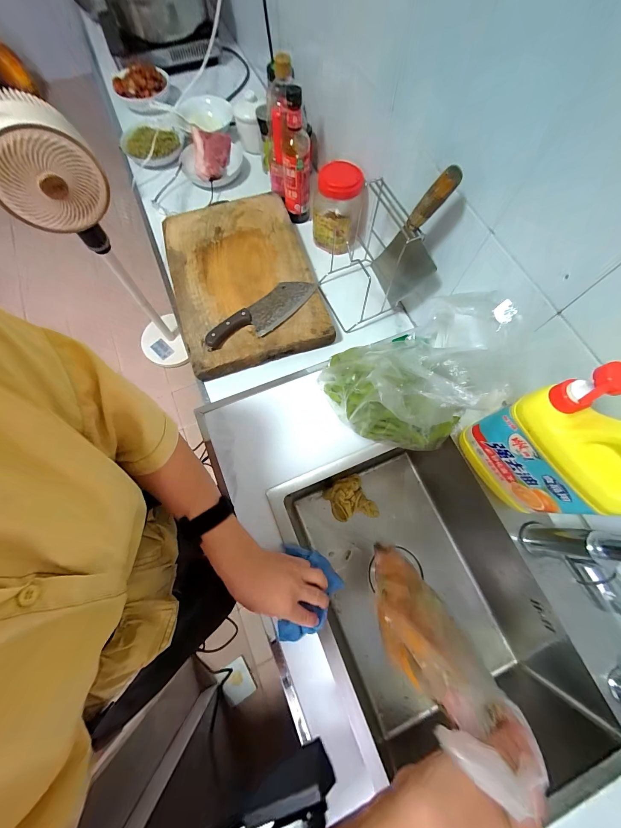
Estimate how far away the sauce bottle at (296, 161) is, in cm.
65.4
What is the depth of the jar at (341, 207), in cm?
67.4
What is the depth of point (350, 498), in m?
0.611
